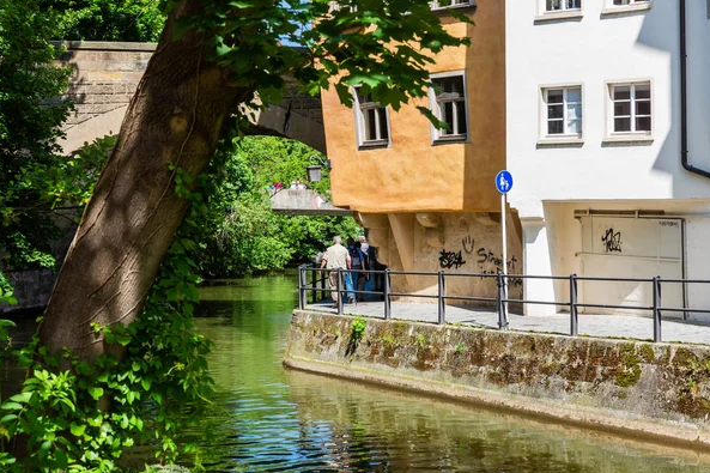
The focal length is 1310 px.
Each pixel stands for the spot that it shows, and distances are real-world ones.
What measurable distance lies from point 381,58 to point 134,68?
28.3 metres

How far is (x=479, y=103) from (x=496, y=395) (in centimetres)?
773

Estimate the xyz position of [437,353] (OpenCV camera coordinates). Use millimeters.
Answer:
(1321, 1876, 20906)

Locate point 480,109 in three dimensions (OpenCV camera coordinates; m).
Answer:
(2.43, -2.45, 25.24)

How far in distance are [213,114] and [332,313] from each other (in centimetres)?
1708

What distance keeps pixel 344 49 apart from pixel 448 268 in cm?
2051

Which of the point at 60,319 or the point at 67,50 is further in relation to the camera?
the point at 67,50

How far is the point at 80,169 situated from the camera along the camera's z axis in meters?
11.4

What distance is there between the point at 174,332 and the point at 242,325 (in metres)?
25.1

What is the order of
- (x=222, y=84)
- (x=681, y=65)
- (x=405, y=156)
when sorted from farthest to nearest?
(x=405, y=156)
(x=681, y=65)
(x=222, y=84)

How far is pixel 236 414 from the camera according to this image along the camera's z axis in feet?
60.6

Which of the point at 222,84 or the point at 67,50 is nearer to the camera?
the point at 222,84

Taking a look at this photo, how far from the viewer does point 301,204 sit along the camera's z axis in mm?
56625

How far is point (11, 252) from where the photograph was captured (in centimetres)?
2759

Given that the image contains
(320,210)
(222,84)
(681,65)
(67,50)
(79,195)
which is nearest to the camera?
(222,84)

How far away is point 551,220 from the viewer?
79.5 feet

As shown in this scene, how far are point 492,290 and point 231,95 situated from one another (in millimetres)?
19358

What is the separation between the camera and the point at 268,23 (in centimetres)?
677

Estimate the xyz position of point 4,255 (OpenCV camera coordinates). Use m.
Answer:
(-9.05, 0.49, 33.71)

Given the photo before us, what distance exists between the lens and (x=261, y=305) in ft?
131

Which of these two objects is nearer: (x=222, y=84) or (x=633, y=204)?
(x=222, y=84)

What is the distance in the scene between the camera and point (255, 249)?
190 feet

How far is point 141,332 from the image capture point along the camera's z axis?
785 cm
